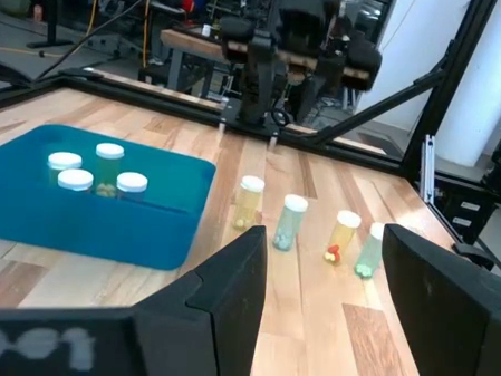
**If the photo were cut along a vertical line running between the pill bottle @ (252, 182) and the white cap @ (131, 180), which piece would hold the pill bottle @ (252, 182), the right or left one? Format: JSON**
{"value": "right"}

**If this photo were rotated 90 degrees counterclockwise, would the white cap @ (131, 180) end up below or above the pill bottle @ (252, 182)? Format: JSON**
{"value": "below"}

